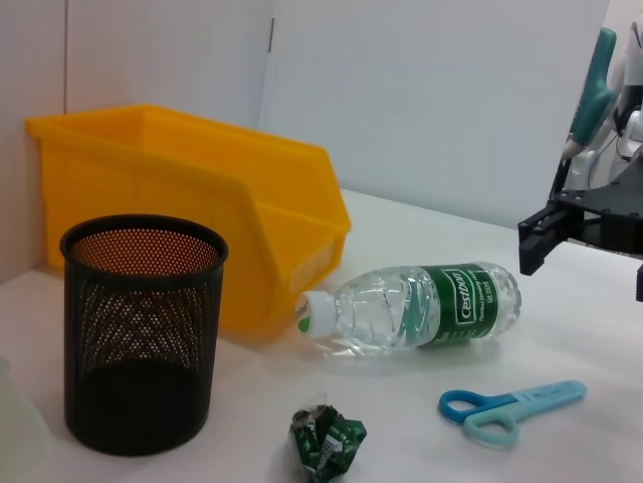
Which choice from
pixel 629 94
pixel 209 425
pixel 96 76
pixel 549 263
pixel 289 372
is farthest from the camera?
pixel 629 94

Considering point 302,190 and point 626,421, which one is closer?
point 626,421

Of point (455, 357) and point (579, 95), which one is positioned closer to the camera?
point (455, 357)

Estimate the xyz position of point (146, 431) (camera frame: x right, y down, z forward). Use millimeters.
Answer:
(-86, 96, 316)

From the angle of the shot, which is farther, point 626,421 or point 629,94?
point 629,94

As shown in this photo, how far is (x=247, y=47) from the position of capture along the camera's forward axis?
2.484 ft

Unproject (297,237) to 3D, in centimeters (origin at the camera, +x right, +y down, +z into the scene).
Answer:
(-1.4, -0.5, 52.0)

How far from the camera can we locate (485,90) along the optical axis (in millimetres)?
761

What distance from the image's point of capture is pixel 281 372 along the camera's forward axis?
408 mm

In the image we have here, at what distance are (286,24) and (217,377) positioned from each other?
55.4 centimetres

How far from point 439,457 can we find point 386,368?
9.0 centimetres

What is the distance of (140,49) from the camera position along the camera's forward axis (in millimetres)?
546

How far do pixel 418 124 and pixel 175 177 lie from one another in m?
0.466

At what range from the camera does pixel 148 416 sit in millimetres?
314

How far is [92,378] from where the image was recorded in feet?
1.015

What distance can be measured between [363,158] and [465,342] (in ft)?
1.339

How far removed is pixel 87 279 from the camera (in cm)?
28.7

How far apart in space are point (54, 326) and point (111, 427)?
0.444 ft

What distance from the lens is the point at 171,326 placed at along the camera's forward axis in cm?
30.2

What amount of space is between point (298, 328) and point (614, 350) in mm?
275

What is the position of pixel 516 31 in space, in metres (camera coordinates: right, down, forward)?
(0.238, -0.250, 0.729)

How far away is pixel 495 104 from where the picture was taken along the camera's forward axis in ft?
2.503

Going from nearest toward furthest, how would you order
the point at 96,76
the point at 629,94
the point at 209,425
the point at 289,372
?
the point at 209,425, the point at 289,372, the point at 96,76, the point at 629,94
